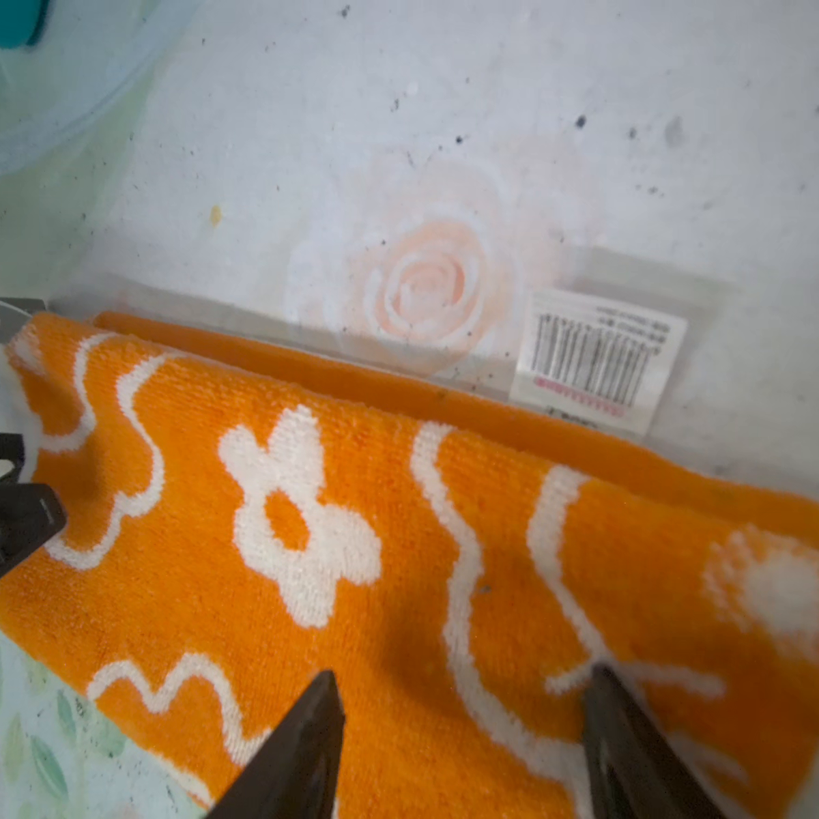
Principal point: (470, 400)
Using the camera's axis convention (x right, y down, z forward), give the vector in m that goes from the gripper's fingertips to the barcode tag.
(0.031, -0.067, 0.004)

